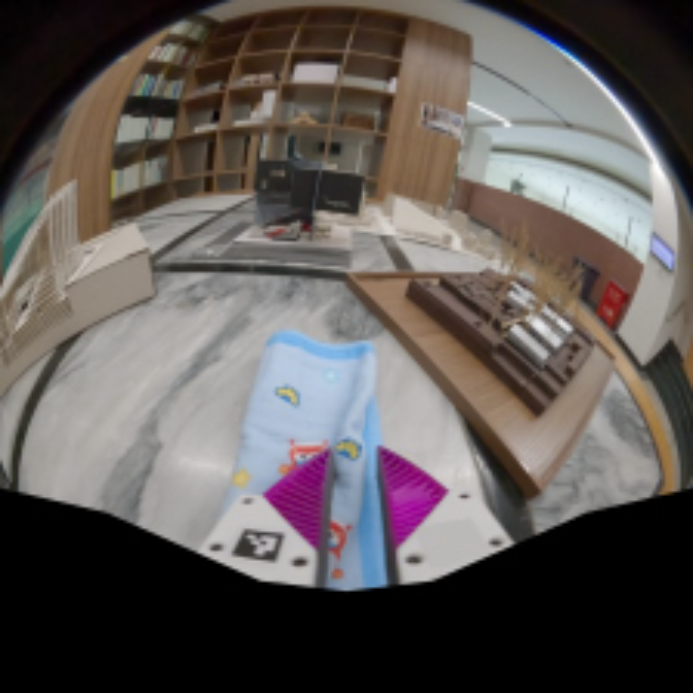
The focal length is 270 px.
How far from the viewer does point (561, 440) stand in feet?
0.769

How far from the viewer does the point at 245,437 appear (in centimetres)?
19.5

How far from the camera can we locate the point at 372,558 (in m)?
0.137

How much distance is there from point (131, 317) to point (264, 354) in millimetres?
260

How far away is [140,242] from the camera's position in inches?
13.13

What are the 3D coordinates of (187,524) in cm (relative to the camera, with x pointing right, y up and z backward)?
(-11.7, -13.1, -13.6)

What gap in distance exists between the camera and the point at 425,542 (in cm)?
6.8

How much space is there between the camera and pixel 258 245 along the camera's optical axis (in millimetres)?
565

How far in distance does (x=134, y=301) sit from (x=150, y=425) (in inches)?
10.22

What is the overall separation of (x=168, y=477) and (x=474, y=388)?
1.076ft

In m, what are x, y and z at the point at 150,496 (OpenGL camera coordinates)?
(-0.156, -0.120, -0.143)

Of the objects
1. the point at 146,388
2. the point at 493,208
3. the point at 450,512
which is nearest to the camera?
the point at 450,512

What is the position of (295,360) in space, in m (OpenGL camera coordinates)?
(-0.052, -0.015, -0.271)

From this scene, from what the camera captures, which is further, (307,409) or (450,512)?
(307,409)

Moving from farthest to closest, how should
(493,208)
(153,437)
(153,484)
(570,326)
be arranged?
(493,208) > (570,326) > (153,437) > (153,484)

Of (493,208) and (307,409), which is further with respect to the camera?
(493,208)

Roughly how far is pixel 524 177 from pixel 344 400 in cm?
697.9

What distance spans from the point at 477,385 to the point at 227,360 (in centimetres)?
29.4

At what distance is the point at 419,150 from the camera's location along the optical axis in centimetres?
194.9

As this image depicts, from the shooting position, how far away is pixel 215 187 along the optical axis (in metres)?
2.217

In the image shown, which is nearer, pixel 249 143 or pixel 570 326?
pixel 570 326

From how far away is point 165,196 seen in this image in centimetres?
203.5

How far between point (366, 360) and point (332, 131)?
276.9cm
